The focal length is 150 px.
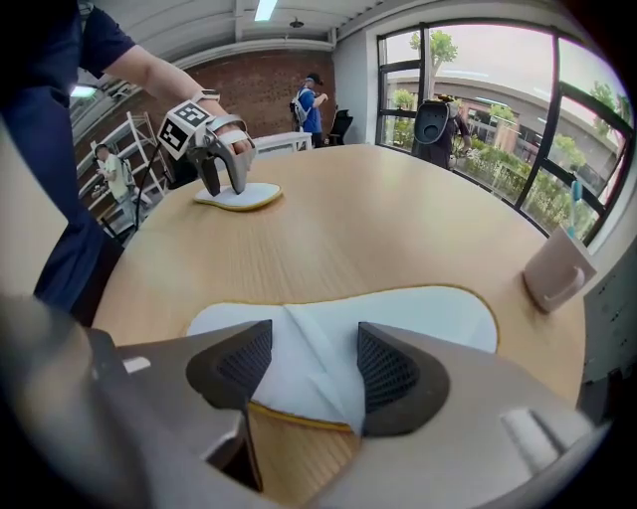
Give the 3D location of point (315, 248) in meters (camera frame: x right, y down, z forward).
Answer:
(-0.004, -0.002, 0.168)

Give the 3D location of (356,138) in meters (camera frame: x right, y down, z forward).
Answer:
(0.758, -2.182, 2.493)

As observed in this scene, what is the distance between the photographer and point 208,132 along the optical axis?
0.19 m

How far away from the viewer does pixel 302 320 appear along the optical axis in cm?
10.1

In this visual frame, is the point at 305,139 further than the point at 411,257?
Yes

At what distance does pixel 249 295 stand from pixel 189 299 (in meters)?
0.07

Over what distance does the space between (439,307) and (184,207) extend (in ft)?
1.68

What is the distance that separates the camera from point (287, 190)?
0.29 m

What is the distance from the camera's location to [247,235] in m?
0.20

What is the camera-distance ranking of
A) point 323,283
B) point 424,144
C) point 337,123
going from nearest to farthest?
point 323,283 → point 424,144 → point 337,123

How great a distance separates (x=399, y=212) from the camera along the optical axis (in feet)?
0.69

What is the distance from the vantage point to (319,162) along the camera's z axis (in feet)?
1.39

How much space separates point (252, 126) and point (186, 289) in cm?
342.7

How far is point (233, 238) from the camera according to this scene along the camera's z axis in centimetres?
19.3

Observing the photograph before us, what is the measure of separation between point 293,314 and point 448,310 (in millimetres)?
122

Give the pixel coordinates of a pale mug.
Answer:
(556, 273)

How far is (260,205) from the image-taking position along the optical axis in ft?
0.79

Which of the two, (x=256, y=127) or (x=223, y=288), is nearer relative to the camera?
(x=223, y=288)
